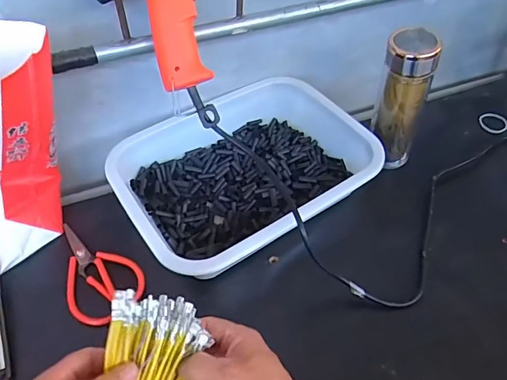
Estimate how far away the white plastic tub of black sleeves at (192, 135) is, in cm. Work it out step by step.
Edge pixels: (144, 241), (349, 114)
Real span ≈ 34.0 cm
Span in the image = √((349 − 144)² + (241 − 114)²) = 241 px
Focal length ≈ 440 px
Depth = focal length × real span ÷ span in the image = 440 × 34.0 ÷ 241 = 62.1 cm
